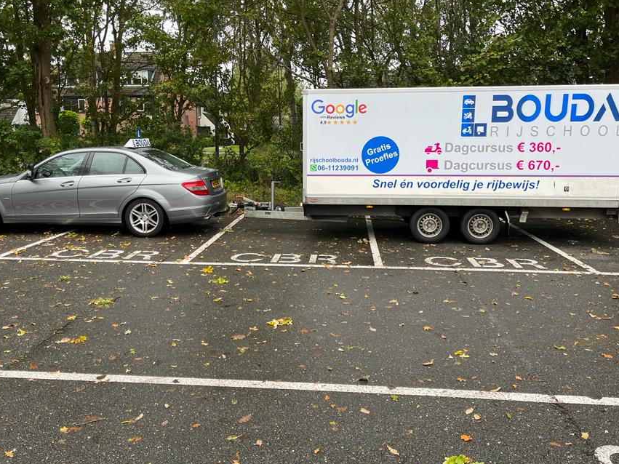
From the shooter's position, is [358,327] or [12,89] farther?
[12,89]

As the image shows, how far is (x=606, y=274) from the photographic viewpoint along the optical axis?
293 inches

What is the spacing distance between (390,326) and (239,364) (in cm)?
166

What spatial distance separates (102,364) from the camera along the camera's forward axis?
442cm

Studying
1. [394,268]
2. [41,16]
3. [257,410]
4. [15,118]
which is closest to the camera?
[257,410]

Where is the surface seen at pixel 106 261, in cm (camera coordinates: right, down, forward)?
(-302, 44, 788)

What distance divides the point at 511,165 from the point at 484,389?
5.59 m

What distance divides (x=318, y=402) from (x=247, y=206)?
22.5 ft

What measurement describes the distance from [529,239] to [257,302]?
19.5ft

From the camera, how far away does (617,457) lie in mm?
3224

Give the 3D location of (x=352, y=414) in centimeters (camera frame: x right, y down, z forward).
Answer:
(29, 124, 369)

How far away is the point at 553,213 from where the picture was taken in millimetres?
8940

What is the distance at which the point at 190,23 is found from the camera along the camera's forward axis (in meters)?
14.8

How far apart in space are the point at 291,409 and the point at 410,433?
32.4 inches

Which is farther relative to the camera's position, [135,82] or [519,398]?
[135,82]

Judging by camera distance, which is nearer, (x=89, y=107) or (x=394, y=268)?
(x=394, y=268)

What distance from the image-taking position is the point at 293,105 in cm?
1653

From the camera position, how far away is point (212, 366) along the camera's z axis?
14.5 feet

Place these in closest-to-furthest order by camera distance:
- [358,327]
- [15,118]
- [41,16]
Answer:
[358,327] < [41,16] < [15,118]

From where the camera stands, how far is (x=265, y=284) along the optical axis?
268 inches

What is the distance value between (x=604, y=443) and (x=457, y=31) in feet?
42.3

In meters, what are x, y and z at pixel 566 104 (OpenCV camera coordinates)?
(4.07, -2.02, 8.53)

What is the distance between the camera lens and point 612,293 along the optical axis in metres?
6.55
